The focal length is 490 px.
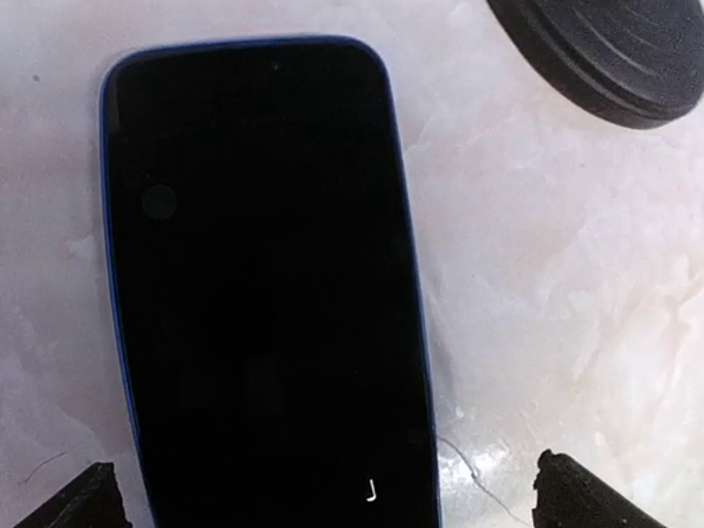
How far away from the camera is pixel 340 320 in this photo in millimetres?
117

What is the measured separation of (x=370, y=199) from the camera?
0.120m

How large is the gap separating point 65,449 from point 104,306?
38 millimetres

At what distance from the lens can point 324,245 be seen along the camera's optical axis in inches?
4.58

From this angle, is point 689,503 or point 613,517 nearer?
point 613,517

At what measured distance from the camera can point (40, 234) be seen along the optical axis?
0.103 meters

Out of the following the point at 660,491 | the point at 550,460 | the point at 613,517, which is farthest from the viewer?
the point at 660,491

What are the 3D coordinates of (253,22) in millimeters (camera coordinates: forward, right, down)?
(120, -26, -65)

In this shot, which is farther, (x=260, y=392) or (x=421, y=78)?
(x=421, y=78)

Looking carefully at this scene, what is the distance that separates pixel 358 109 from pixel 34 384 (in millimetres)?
107

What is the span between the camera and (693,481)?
15.3 cm

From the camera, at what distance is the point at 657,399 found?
0.147 meters

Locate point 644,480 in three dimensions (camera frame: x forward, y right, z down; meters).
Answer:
(0.145, 0.107, 0.078)

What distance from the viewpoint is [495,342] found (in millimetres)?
131

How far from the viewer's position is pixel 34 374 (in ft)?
0.330

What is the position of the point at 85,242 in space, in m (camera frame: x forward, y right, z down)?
(0.106, -0.064, -0.005)

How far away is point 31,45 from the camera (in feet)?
0.341

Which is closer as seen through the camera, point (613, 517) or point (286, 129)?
point (613, 517)

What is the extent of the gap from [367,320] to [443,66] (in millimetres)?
76

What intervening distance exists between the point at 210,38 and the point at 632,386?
169 millimetres

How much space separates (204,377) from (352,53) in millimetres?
89

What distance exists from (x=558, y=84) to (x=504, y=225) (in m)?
0.054

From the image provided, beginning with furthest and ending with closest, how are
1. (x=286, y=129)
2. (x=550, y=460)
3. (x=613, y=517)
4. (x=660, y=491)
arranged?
1. (x=660, y=491)
2. (x=286, y=129)
3. (x=550, y=460)
4. (x=613, y=517)
